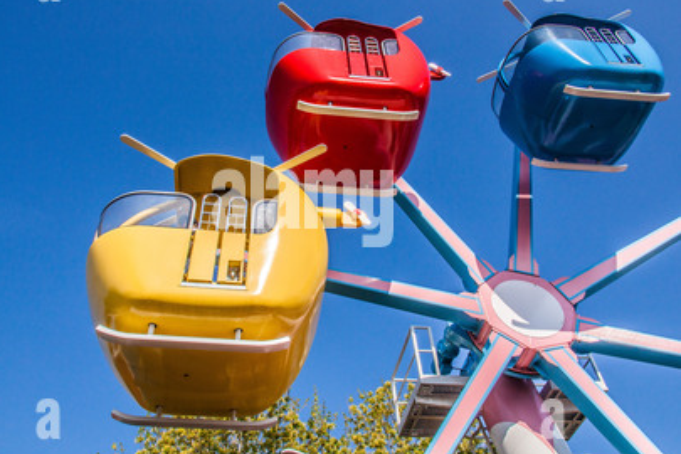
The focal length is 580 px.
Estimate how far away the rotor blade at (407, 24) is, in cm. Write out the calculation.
Endpoints: (395, 30), (422, 17)
Real size ≈ 41.3 cm
Size in pixels = √((422 − 395)² + (30 − 17)²) = 30 px
Depth = focal length × real size ÷ size in pixels = 580 × 41.3 ÷ 30 = 798.5 cm
